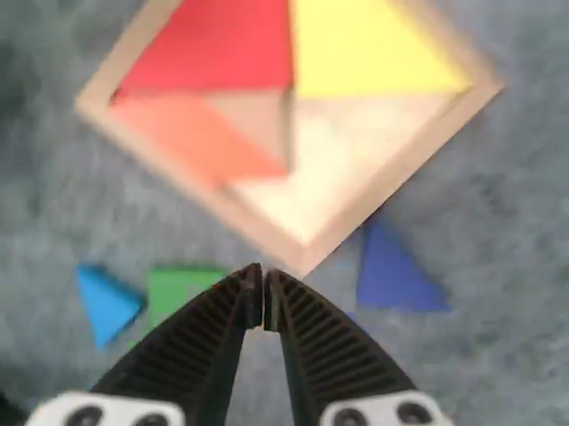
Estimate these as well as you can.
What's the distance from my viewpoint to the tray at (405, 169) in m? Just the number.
0.177

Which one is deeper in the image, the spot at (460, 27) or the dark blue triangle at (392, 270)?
dark blue triangle at (392, 270)

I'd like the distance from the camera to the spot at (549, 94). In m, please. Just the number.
0.175

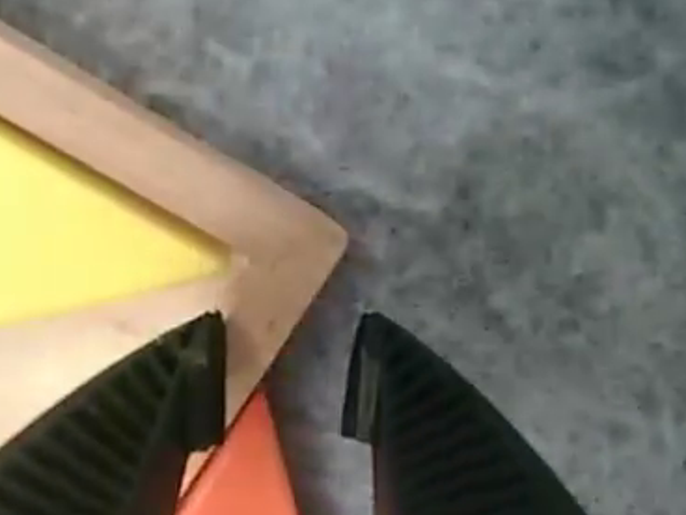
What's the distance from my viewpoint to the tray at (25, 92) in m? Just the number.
0.111

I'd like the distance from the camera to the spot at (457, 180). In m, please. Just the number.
0.129

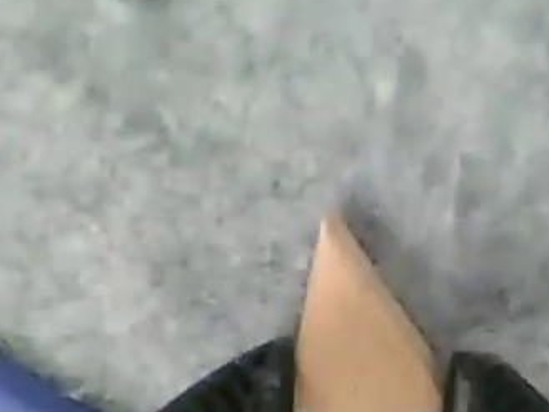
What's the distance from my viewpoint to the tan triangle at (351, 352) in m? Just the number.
0.124

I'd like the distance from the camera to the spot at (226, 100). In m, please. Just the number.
0.113

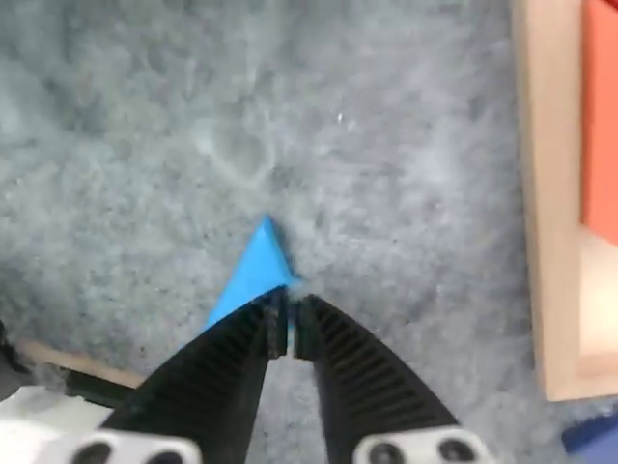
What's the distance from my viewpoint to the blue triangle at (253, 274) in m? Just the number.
0.127

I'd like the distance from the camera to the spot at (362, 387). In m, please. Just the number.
0.092

